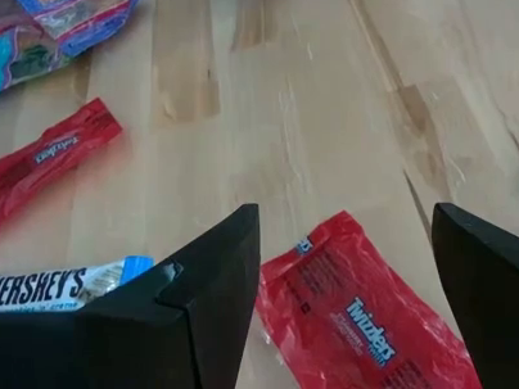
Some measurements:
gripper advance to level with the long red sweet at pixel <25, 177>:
0.113 m
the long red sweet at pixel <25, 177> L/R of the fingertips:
left
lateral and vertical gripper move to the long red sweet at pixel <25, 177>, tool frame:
left by 0.173 m, down by 0.037 m
